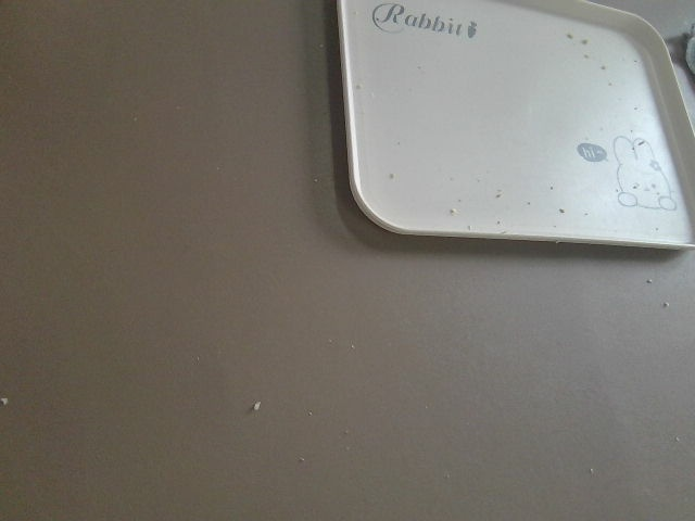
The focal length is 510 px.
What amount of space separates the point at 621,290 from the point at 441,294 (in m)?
0.14

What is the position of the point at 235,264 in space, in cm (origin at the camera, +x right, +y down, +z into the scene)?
(-6.2, 0.0, 27.6)

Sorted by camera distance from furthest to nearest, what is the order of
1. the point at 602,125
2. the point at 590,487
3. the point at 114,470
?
the point at 602,125 → the point at 590,487 → the point at 114,470

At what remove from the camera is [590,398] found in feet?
1.05

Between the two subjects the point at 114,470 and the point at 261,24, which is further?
the point at 261,24

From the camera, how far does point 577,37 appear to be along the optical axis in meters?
0.43

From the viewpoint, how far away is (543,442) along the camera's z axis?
30.2 centimetres

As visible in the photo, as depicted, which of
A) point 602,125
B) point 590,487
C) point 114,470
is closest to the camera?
point 114,470

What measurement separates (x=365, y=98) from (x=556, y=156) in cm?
15.2

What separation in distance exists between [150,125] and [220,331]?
124mm

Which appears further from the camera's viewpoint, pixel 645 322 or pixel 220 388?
pixel 645 322

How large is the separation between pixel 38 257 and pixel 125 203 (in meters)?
0.05

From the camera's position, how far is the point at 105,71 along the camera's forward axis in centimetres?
28.6

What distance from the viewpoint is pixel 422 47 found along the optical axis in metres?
0.37

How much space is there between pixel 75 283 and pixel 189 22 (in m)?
0.18

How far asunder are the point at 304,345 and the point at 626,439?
21.7 centimetres

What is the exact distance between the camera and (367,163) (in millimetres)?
321

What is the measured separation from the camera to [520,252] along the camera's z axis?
340mm

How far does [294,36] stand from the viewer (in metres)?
0.34

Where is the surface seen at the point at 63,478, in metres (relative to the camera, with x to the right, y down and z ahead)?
(-0.126, 0.095, 0.222)

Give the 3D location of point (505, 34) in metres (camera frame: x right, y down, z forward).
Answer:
(0.125, -0.182, 0.400)

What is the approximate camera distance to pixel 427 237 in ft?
1.05

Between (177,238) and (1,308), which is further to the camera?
(177,238)
